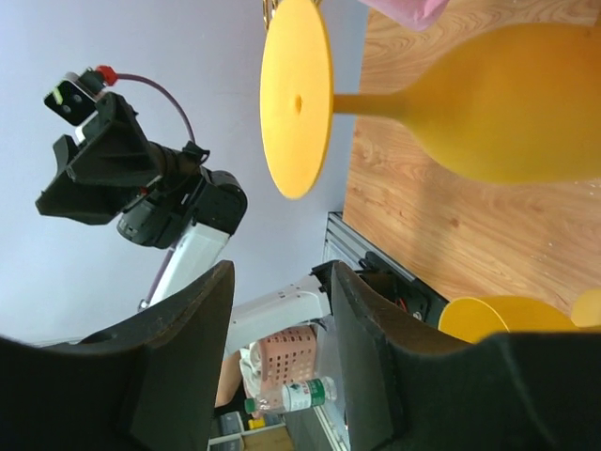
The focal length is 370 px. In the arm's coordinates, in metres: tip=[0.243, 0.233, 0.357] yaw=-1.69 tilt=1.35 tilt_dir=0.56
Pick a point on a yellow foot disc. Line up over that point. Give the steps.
Yellow foot disc: pixel (297, 74)
Going straight down, the gripper lands: right of the picture
Gap right in the picture ≈ 0.014 m (as if seen from straight overhead; perspective puts the point's pixel left of the landing spot)
Gap up in the picture ≈ 0.075 m
Picture right, in the arm's axes = (cos(yaw), sin(yaw)) = (cos(-1.69), sin(-1.69)) = (-0.119, -0.993)
Picture up, in the arm's axes = (-sin(yaw), cos(yaw)) = (0.993, -0.119)
Move = gap right × picture right + gap up × picture up = 0.014 × (-0.119, -0.993) + 0.075 × (0.993, -0.119) = (0.073, -0.023) m
Goal = tip + move = (0.243, 0.233) + (0.073, -0.023) = (0.316, 0.210) m
Distance to move = √(0.073² + (-0.023)²) = 0.077 m
Lined up before the move (within 0.02 m)? 0.077 ≥ 0.02, so no
